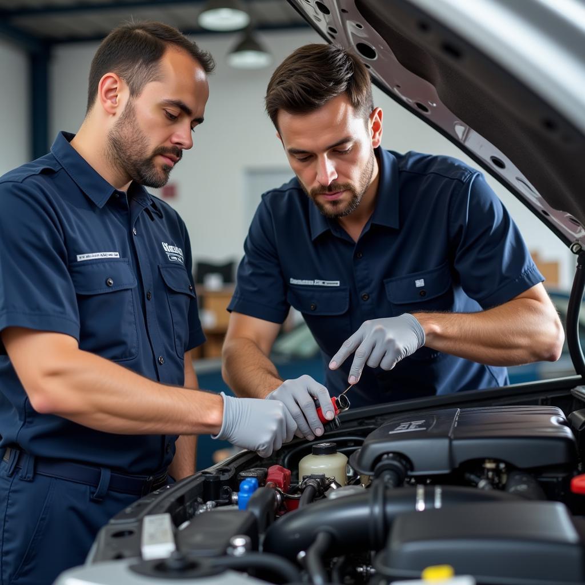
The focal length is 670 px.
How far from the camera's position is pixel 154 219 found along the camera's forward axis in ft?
5.21

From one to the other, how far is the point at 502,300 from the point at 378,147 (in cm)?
50

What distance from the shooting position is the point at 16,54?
7.91m

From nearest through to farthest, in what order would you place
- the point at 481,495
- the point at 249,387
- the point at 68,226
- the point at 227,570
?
the point at 227,570, the point at 481,495, the point at 68,226, the point at 249,387

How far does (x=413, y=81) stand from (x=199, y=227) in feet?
22.6

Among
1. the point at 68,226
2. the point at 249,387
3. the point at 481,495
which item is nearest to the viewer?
the point at 481,495

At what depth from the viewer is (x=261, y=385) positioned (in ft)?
5.05

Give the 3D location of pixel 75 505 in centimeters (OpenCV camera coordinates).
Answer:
(-39, 38, 121)

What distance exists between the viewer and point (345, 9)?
120 cm

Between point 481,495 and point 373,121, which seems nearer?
point 481,495

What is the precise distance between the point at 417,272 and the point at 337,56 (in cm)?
54

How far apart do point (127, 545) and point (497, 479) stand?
1.62ft

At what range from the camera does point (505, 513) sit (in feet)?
2.22

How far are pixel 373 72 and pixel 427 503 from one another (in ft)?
3.30

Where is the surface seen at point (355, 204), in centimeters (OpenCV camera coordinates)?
(15, -20, 156)

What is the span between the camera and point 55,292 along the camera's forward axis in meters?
1.15

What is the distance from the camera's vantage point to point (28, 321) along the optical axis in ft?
3.60

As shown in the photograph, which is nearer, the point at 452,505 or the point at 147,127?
the point at 452,505

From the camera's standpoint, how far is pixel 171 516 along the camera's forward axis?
89 centimetres

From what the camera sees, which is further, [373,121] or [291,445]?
[373,121]

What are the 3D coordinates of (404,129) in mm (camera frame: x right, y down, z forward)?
(1250, -1809, 7508)

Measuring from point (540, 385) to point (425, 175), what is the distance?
0.63m

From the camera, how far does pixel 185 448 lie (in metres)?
1.63
